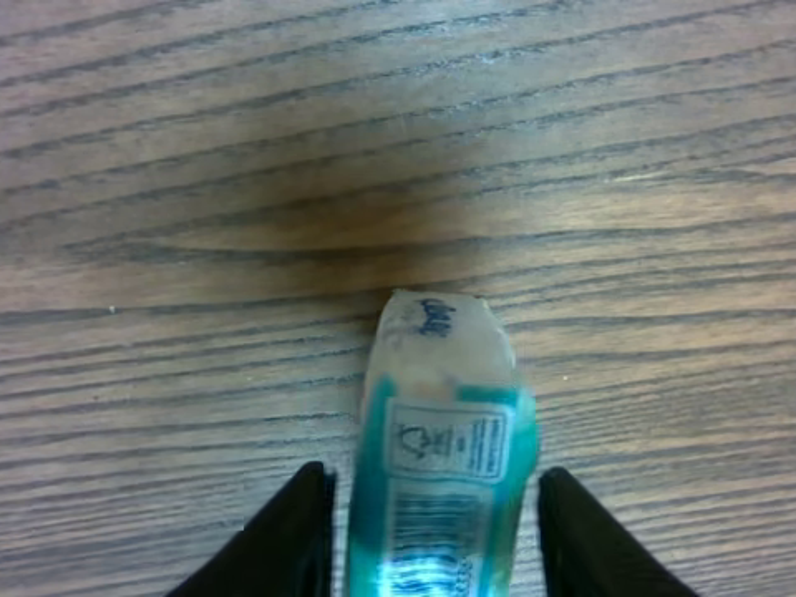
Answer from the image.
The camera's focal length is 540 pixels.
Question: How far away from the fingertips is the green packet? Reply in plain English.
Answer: The separation between the fingertips and the green packet measures 23 millimetres.

